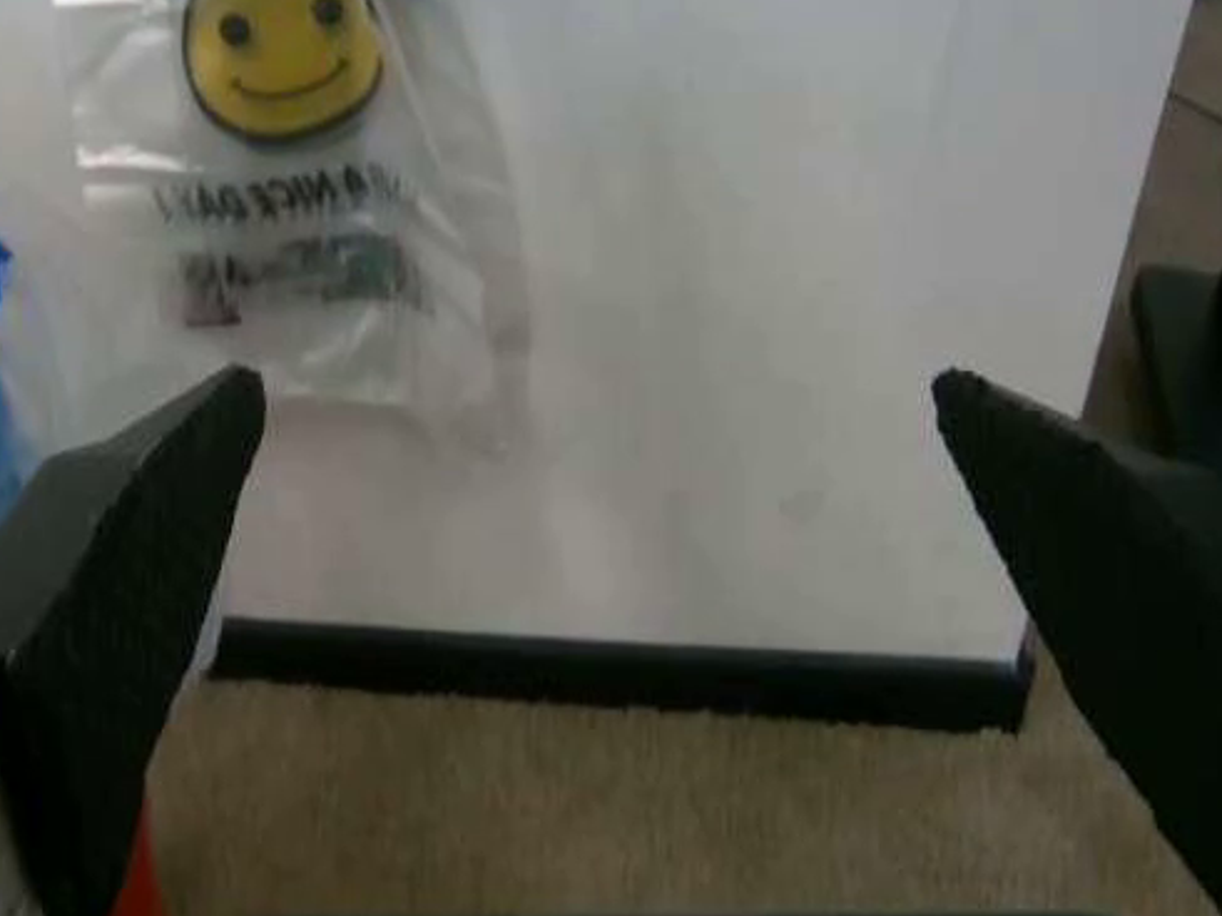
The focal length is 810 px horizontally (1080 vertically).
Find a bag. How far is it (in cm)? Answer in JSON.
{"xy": [279, 120], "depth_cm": 54.4}
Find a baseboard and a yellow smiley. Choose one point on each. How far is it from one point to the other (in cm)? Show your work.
Baseboard: at (909, 693), depth ≈ 69.4 cm
Yellow smiley: at (279, 33), depth ≈ 52.1 cm
Difference in the image plane ≈ 61.8 cm
Depth difference = 69.4 - 52.1 = 17.3 cm
Total distance = √(difference in the image plane² + depth difference²) = √(61.8² + 17.3²) = 64.2 cm
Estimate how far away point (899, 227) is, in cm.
54.7
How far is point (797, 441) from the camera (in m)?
0.624
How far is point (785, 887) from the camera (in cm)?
60.7
